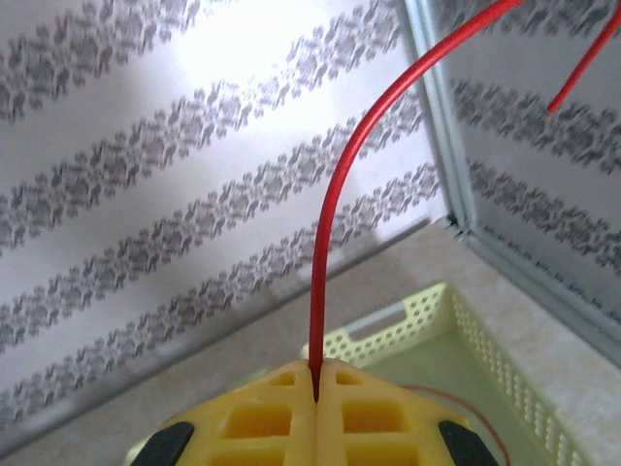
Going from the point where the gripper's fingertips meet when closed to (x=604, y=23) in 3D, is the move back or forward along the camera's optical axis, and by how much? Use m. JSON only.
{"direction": "forward", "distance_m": 0.213}

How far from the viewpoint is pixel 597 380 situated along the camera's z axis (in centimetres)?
39.7

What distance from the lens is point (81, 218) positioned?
53.8cm

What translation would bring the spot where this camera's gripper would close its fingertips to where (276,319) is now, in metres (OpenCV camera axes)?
(-0.061, 0.107, 0.566)

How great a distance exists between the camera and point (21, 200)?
50.4cm

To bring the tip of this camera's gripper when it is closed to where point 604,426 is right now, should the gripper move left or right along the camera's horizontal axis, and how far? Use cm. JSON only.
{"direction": "right", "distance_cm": 28.3}

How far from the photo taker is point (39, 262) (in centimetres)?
55.0

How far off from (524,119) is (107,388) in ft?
2.58

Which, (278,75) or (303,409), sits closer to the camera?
(303,409)

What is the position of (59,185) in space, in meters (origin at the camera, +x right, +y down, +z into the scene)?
(-0.338, -0.069, 0.509)

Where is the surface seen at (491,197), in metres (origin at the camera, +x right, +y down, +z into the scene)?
(0.288, -0.063, 0.605)

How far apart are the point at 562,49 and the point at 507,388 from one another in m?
0.34

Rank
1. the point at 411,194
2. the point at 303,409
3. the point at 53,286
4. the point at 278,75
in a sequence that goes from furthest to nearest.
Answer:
the point at 411,194 → the point at 53,286 → the point at 278,75 → the point at 303,409

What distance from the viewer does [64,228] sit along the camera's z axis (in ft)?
1.76

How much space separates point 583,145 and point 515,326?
227 mm

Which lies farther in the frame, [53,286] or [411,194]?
[411,194]

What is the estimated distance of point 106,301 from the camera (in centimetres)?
61.0

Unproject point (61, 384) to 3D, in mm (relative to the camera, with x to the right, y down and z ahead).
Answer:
(-436, 259, 661)

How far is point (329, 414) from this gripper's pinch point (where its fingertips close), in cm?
2.7

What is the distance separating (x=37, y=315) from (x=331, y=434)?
68.5cm

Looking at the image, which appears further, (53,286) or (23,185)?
(53,286)

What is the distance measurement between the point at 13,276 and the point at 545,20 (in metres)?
0.73

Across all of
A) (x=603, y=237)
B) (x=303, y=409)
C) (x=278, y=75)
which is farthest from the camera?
(x=278, y=75)

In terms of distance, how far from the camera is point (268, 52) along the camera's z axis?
50.1 centimetres

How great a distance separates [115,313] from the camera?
2.049 feet

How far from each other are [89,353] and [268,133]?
48.1 centimetres

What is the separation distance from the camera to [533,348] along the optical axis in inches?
17.64
